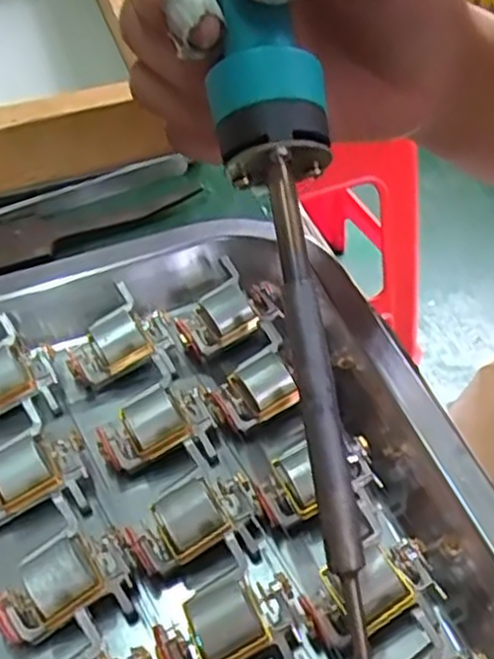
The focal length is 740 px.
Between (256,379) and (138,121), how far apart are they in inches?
5.15

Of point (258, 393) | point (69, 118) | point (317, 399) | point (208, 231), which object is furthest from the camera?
point (69, 118)

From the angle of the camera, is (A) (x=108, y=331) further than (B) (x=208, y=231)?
No

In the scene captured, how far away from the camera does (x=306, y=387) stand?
163mm

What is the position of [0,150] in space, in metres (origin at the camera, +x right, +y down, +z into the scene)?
(-0.093, -0.068, 0.290)

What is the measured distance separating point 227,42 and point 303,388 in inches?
3.30

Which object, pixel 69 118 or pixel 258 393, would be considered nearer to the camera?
pixel 258 393

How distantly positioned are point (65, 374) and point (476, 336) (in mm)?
1160

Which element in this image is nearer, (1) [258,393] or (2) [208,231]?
(1) [258,393]

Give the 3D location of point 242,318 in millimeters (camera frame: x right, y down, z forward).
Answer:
(-1, -4, 242)

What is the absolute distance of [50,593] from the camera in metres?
0.183

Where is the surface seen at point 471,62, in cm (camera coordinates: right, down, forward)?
(7.5, -8.9, 23.7)

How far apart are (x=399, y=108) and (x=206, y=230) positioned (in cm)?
7.9

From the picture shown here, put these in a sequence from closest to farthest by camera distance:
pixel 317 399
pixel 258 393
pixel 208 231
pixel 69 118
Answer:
pixel 317 399, pixel 258 393, pixel 208 231, pixel 69 118

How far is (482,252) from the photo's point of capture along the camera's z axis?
138.9cm

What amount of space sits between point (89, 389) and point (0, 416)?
0.027 meters

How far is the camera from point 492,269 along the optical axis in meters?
1.399

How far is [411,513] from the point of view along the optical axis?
20.9cm

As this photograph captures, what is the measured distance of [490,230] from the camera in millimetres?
1381

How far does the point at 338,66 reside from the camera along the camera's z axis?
22.0 centimetres

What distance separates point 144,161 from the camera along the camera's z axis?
0.307 meters

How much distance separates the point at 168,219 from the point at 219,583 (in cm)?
15.9

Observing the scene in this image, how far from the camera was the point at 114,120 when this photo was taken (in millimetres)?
295
